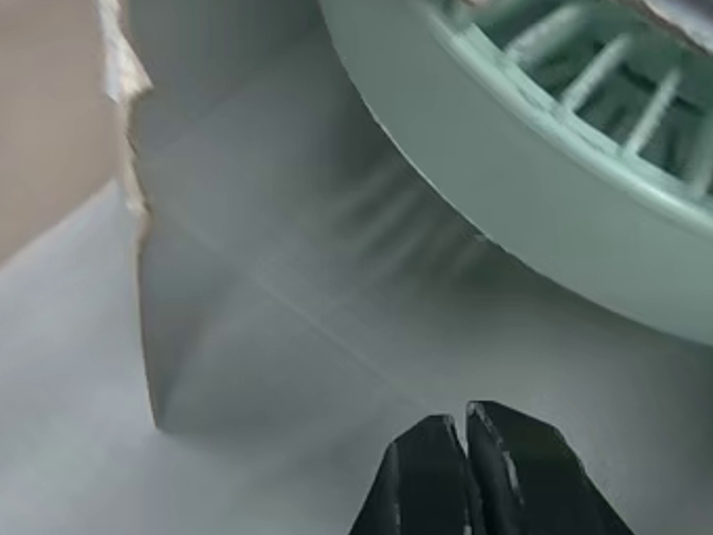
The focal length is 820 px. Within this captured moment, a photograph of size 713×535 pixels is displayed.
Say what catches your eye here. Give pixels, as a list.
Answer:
- green fan [602, 215]

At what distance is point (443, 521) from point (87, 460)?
0.09 meters

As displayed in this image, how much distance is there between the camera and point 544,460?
0.238 feet

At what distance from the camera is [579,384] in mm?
157

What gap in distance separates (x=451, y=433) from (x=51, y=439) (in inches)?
3.37

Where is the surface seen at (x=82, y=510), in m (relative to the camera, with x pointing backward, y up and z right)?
(-0.133, -0.040, -0.045)

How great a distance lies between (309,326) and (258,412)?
0.066ft

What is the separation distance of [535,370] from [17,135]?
0.11 metres

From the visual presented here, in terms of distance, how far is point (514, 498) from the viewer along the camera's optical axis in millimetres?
67

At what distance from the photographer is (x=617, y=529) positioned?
6.6 cm

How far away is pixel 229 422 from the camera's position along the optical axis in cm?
14.5

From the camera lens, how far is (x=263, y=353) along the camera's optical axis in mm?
154

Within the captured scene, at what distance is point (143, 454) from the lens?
0.461ft

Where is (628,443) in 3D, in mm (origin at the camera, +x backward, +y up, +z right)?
(-149, -33, 51)

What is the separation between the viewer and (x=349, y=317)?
6.30 inches
